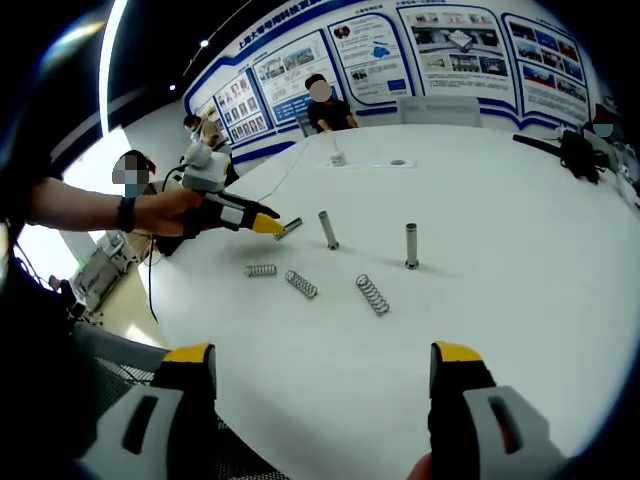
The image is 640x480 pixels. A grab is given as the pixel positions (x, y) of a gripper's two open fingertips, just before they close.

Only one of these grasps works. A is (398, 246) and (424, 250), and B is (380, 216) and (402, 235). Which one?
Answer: A

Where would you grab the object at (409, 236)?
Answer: [[399, 245], [423, 249]]

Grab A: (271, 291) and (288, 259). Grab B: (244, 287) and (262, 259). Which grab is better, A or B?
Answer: B

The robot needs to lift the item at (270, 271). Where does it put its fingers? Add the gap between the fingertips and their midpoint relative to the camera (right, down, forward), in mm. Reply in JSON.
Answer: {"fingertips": [[240, 273], [286, 270]], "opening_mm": 87, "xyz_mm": [-94, 36, 307]}

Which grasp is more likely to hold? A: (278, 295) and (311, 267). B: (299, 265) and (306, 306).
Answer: A

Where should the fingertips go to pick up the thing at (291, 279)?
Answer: [[290, 295], [311, 276]]

